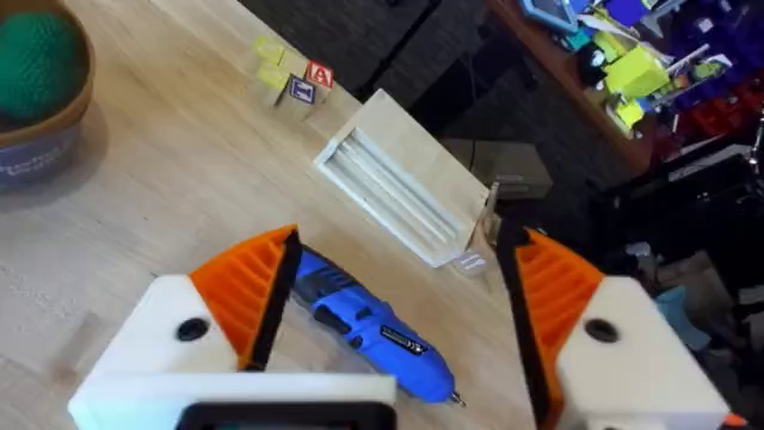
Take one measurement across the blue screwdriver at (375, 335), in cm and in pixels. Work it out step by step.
Real span: about 4.6 cm
Opposite edges: (360, 354), (394, 313)
Apparent span = sqrt((394 - 360)^2 + (354 - 313)^2) = 53 px
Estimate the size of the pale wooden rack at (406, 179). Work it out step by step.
Real span: about 18.5 cm
Opposite edges: (345, 125), (470, 239)
Apparent span = sqrt((470 - 345)^2 + (239 - 125)^2) = 169 px
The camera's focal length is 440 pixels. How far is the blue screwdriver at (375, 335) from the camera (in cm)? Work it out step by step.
Distance = focal length * real span / apparent span = 440 * 4.6 / 53 = 38.2 cm
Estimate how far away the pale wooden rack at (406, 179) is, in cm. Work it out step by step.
Distance = focal length * real span / apparent span = 440 * 18.5 / 169 = 48.2 cm
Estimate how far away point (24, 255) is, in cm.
30.6
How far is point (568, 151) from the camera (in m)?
2.563
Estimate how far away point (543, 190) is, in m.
2.034
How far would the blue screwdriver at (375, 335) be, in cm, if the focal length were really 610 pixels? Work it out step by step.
Distance = focal length * real span / apparent span = 610 * 4.6 / 53 = 52.9 cm
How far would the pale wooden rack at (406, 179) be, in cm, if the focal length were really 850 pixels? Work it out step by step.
Distance = focal length * real span / apparent span = 850 * 18.5 / 169 = 93.0 cm
